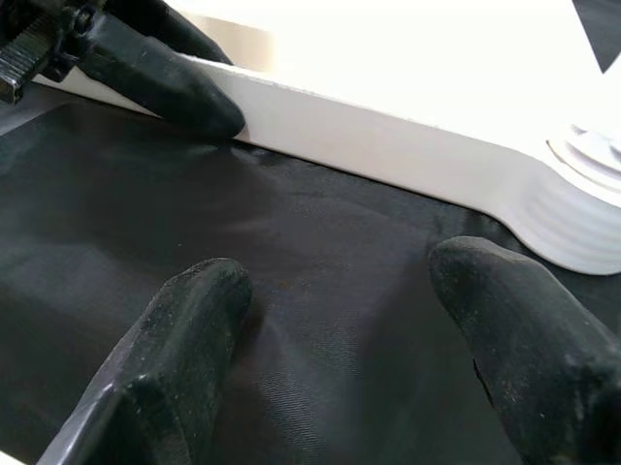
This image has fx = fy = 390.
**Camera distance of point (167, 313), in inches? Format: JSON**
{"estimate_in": 2.7}

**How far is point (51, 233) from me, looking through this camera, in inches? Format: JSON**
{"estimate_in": 5.4}

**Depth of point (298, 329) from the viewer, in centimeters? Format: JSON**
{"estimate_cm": 11.3}

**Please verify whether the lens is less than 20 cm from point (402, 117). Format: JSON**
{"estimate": true}

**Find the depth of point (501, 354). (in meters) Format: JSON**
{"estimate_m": 0.071}

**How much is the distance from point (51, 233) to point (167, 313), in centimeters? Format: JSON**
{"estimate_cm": 9.5}

